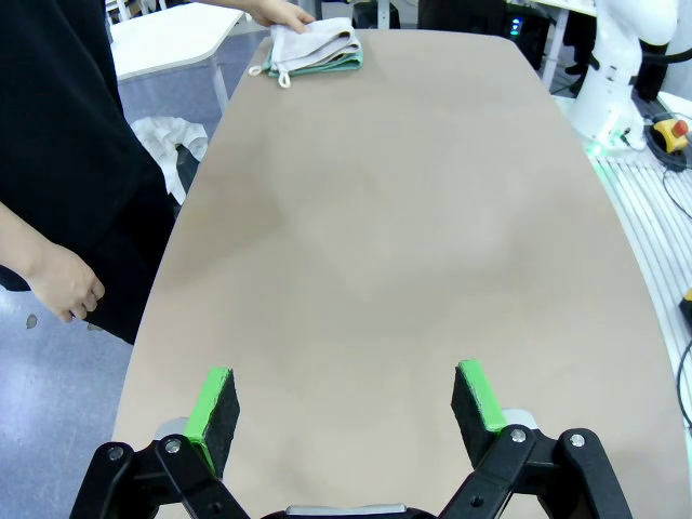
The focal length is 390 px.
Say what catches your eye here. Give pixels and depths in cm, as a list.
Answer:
- towels (320, 50): 66.3 cm
- white cloth (162, 136): 126.7 cm

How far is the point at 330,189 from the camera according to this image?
0.491 metres

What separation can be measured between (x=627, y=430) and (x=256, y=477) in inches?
14.07

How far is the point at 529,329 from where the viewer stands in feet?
1.206

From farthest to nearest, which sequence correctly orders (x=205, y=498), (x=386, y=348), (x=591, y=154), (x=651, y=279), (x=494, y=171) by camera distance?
1. (x=591, y=154)
2. (x=651, y=279)
3. (x=494, y=171)
4. (x=386, y=348)
5. (x=205, y=498)

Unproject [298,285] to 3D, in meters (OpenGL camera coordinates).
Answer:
(-0.049, -0.020, -0.412)

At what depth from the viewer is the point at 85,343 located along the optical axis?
134.9 cm

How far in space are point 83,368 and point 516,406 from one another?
156.4 cm

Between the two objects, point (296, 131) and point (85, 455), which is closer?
point (296, 131)

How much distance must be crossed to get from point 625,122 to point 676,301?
42.6cm

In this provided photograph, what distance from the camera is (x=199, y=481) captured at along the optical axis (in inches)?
3.05

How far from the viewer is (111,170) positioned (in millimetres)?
475

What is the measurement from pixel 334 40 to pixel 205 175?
0.373 m

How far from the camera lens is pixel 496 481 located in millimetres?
76

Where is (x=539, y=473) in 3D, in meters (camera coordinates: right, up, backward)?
(0.052, -0.056, -0.086)

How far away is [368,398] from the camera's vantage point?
1.112 feet

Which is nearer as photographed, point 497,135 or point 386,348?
point 386,348

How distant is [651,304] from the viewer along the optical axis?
37.0 cm
